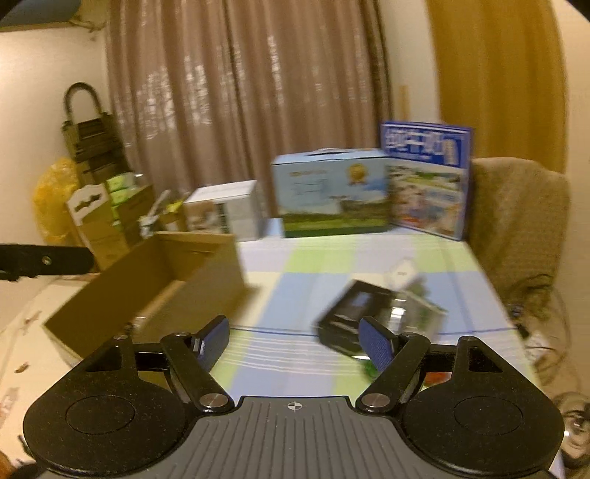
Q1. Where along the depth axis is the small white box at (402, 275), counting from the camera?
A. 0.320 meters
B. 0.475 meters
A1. B.

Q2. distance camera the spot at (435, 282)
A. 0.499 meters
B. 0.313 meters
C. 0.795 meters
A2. A.

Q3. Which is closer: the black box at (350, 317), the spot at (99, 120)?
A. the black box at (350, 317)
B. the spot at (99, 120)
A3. A.

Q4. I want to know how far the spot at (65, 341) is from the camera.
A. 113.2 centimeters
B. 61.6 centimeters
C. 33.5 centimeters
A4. C.

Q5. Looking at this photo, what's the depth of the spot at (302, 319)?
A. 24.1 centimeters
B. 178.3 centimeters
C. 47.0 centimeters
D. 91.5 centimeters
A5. C.

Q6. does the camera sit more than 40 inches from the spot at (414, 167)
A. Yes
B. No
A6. B.

